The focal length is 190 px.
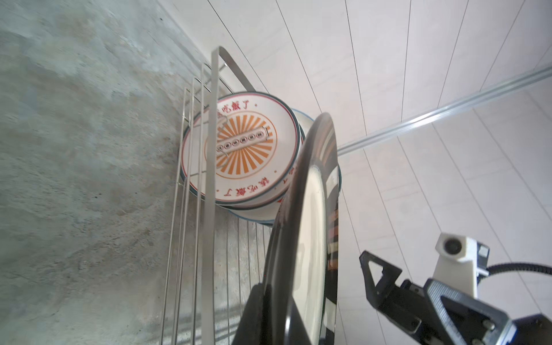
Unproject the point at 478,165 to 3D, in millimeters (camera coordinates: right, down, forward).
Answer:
(719, -60, 651)

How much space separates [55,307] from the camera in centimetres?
14.9

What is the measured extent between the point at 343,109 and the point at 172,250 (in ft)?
2.290

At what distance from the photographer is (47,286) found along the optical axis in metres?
0.149

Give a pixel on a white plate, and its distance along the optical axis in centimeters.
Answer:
(244,149), 28.3 centimeters

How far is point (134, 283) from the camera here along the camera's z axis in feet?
0.665

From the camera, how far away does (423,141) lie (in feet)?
2.476

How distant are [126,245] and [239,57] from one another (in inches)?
19.39

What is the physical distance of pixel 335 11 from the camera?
17.58 inches

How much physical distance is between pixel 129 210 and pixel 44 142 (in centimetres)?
9.0

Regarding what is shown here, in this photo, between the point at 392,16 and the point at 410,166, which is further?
the point at 410,166

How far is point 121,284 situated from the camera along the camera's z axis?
19.2cm

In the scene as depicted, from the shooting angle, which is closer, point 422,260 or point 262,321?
point 262,321

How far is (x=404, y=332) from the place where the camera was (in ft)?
0.797

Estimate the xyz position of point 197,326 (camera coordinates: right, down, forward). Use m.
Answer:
(-0.090, 0.173, 0.250)

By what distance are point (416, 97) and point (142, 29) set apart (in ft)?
2.719

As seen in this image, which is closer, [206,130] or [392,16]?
[206,130]

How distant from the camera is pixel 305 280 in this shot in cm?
16.9
